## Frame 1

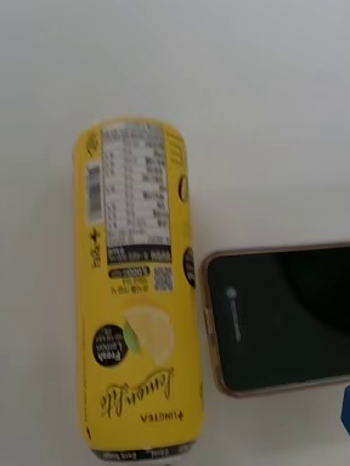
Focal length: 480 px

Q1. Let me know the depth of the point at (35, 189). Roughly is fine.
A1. Roughly 29 cm

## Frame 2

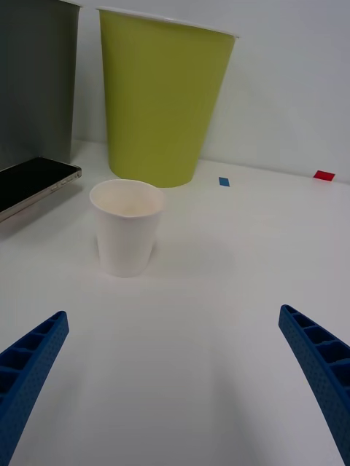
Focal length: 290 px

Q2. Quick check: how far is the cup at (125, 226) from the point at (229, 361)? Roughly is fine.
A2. Roughly 14 cm

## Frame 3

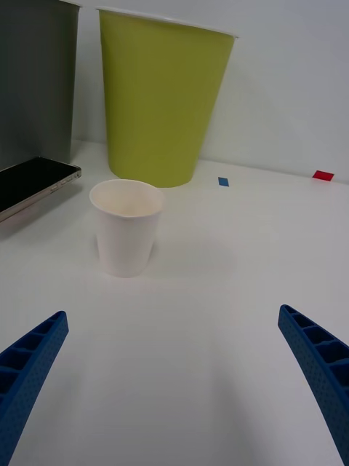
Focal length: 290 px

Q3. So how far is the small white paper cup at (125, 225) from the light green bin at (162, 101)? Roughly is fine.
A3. Roughly 23 cm

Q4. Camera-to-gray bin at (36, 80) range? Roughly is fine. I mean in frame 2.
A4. Roughly 37 cm

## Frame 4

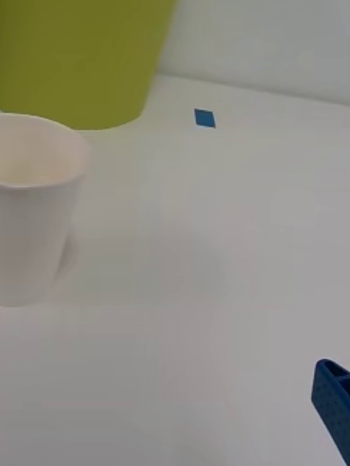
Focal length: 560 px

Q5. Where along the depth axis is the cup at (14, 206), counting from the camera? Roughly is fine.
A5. Roughly 24 cm

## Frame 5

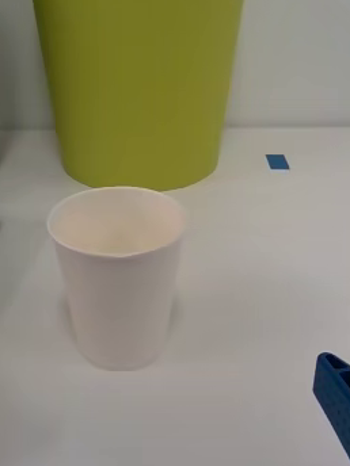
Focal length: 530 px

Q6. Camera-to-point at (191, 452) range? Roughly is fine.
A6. Roughly 25 cm

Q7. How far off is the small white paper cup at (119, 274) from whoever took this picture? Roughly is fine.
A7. Roughly 25 cm

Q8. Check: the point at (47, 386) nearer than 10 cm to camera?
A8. Nope

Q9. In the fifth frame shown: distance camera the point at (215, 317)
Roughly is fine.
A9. Roughly 34 cm

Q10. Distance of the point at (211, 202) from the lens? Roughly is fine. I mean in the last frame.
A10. Roughly 47 cm

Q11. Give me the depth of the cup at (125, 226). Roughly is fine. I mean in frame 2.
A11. Roughly 25 cm

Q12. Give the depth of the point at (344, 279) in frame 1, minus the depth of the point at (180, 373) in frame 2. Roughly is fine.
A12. 5 cm

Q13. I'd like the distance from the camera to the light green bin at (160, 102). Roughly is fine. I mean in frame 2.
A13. Roughly 39 cm

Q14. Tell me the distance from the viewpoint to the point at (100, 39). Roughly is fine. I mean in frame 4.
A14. Roughly 43 cm

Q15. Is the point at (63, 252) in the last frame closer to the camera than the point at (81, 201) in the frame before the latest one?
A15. Yep

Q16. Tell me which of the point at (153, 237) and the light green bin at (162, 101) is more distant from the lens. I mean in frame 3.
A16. The light green bin at (162, 101)

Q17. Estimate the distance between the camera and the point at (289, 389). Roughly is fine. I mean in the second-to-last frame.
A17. Roughly 29 cm

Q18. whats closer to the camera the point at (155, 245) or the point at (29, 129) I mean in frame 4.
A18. The point at (29, 129)

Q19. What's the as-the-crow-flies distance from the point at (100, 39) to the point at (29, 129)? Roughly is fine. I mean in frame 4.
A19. Roughly 16 cm

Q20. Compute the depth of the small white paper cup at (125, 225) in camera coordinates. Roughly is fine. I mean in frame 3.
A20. Roughly 25 cm

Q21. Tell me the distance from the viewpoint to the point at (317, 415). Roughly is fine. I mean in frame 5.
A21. Roughly 27 cm

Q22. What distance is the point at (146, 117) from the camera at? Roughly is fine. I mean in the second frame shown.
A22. Roughly 41 cm

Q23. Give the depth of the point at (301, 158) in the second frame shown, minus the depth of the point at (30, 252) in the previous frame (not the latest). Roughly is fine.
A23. 35 cm

